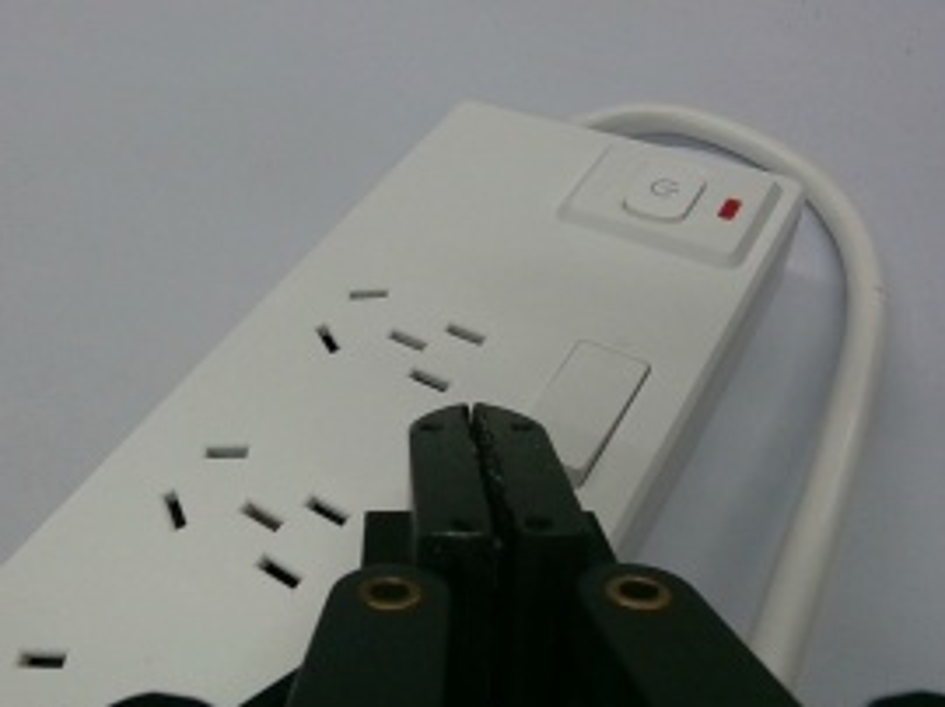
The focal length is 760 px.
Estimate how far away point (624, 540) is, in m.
0.120
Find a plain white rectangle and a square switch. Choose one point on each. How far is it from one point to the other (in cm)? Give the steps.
Plain white rectangle: pixel (596, 404), depth ≈ 12.9 cm
Square switch: pixel (663, 197), depth ≈ 15.6 cm
Difference across the image ≈ 4.8 cm
Depth difference = 15.6 - 12.9 = 2.7 cm
Total distance = sqrt(difference across the image^2 + depth difference^2) = sqrt(4.8^2 + 2.7^2) = 5.5 cm
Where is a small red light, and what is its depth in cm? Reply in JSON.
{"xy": [733, 211], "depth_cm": 15.2}
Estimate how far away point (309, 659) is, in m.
0.062
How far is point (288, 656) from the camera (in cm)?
11.1
